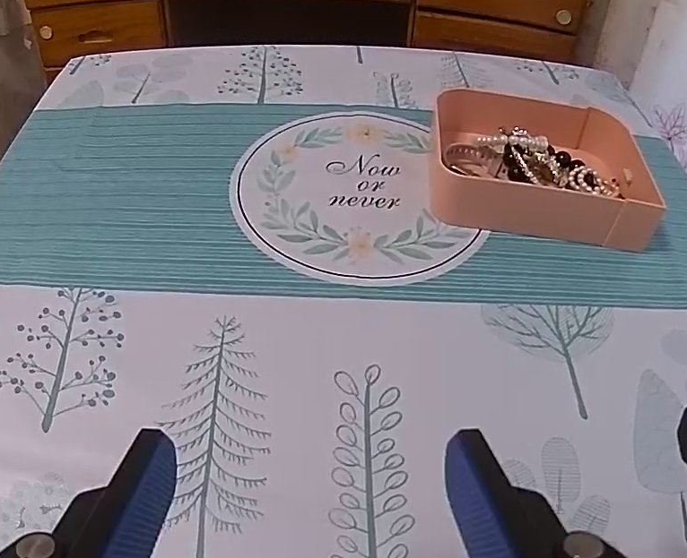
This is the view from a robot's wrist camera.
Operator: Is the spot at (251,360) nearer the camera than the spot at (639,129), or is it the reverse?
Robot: the spot at (251,360)
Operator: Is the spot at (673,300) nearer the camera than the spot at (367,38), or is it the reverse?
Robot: the spot at (673,300)
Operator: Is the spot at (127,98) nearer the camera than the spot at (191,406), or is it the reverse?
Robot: the spot at (191,406)
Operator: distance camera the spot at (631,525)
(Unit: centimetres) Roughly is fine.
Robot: approx. 26 cm
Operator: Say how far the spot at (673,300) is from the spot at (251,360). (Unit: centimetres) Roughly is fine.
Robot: approx. 31 cm
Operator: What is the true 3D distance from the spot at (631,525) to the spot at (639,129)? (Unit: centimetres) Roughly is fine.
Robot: approx. 43 cm
